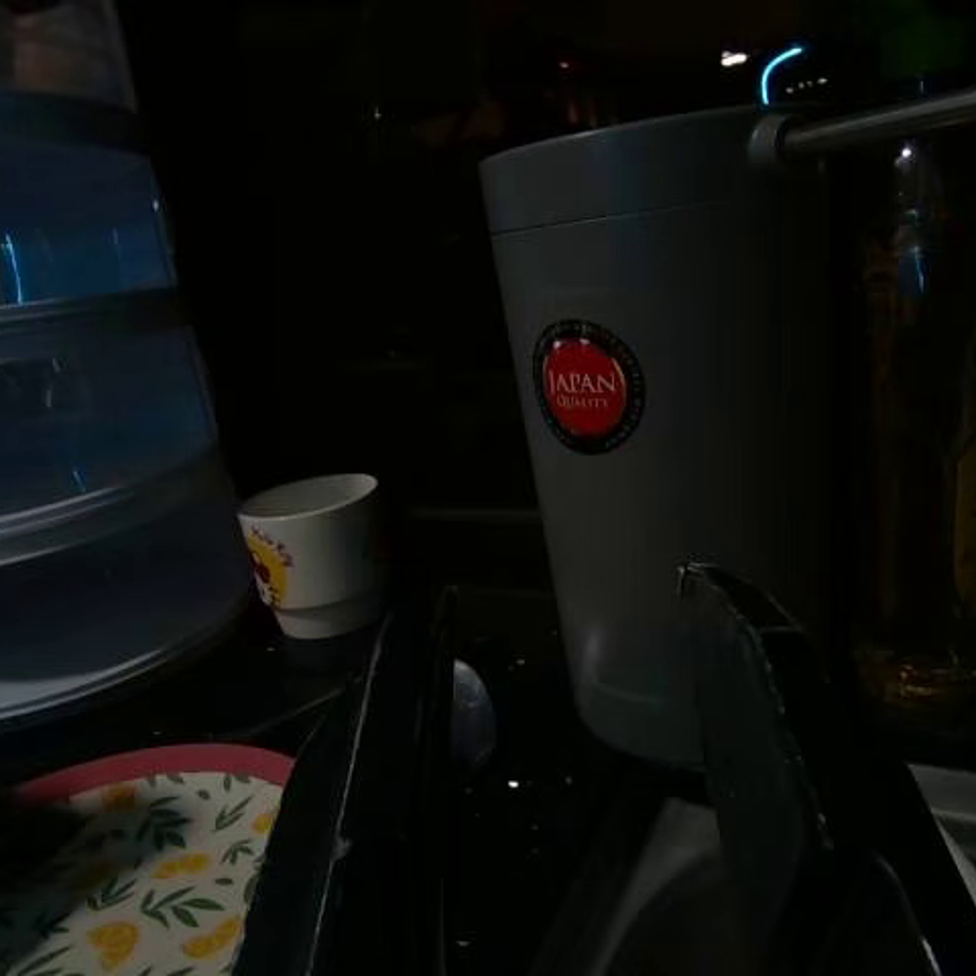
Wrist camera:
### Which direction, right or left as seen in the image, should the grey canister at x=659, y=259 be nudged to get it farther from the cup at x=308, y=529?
right

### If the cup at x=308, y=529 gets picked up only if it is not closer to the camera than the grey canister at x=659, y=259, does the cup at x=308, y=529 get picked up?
yes

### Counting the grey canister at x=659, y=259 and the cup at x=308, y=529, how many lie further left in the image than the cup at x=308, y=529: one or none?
none

